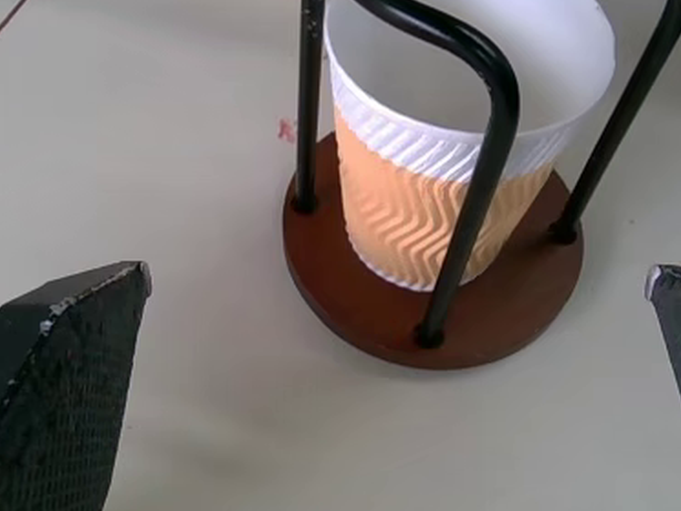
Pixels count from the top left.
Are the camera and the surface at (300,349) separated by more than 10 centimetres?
yes
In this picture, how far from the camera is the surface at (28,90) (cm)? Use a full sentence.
The depth of the surface at (28,90) is 28 centimetres.
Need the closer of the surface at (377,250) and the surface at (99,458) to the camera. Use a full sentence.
Of the surface at (377,250) and the surface at (99,458), the camera is closer to the surface at (99,458).
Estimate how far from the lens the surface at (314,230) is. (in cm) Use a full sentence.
The surface at (314,230) sits 24 centimetres from the camera.
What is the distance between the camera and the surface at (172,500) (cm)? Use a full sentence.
From the viewpoint of this photo, the surface at (172,500) is 20 centimetres away.
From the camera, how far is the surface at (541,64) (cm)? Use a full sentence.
Relative to the camera, the surface at (541,64) sits at a depth of 19 centimetres.
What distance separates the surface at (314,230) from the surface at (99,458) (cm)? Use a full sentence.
As the crow flies, the surface at (314,230) to the surface at (99,458) is 16 centimetres.
